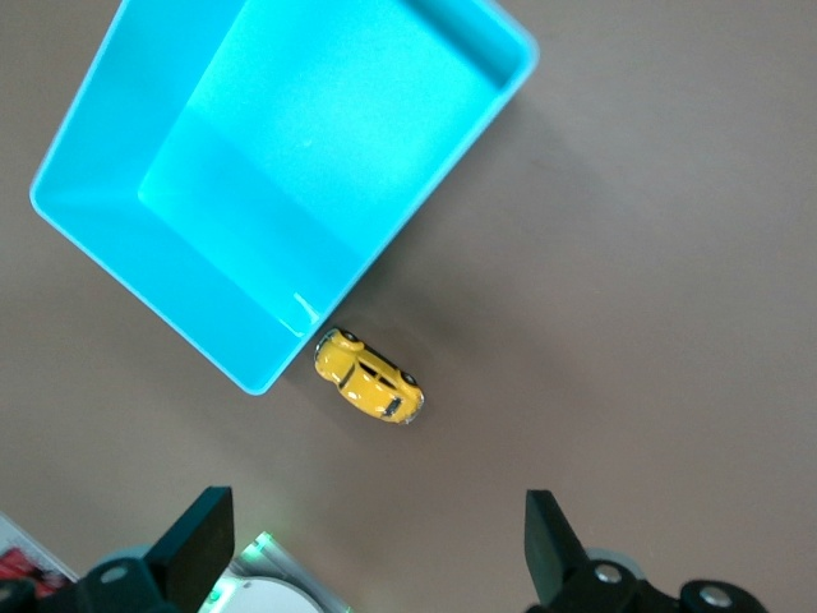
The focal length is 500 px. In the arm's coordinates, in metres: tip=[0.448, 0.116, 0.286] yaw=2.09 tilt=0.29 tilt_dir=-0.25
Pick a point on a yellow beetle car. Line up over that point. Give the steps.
Yellow beetle car: at (370, 382)
Where the gripper would land: (467, 286)
Gap right in the picture ≈ -0.081 m
Gap up in the picture ≈ -0.081 m
Picture right, in the arm's axes = (cos(yaw), sin(yaw)) = (cos(2.09), sin(2.09)) = (-0.496, 0.868)
Picture up, in the arm's axes = (-sin(yaw), cos(yaw)) = (-0.868, -0.496)
Move = gap right · picture right + gap up · picture up = -0.081 · (-0.496, 0.868) + (-0.081) · (-0.868, -0.496) = (0.110, -0.030) m
Target = tip + move = (0.448, 0.116) + (0.110, -0.030) = (0.558, 0.086) m
Length of the move = √(0.110² + (-0.030)²) = 0.114 m
Lined up before the move (within 0.02 m)? 0.114 ≥ 0.02, so no
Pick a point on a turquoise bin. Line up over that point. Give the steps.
Turquoise bin: at (248, 146)
Where the gripper would land: (467, 286)
Gap right in the picture ≈ -0.194 m
Gap up in the picture ≈ 0.124 m
Picture right, in the arm's axes = (cos(yaw), sin(yaw)) = (cos(2.09), sin(2.09)) = (-0.496, 0.868)
Picture up, in the arm's axes = (-sin(yaw), cos(yaw)) = (-0.868, -0.496)
Move = gap right · picture right + gap up · picture up = -0.194 · (-0.496, 0.868) + 0.124 · (-0.868, -0.496) = (-0.011, -0.230) m
Target = tip + move = (0.448, 0.116) + (-0.011, -0.230) = (0.437, -0.114) m
Length of the move = √((-0.011)² + (-0.230)²) = 0.230 m
Lined up before the move (within 0.02 m)? 0.230 ≥ 0.02, so no
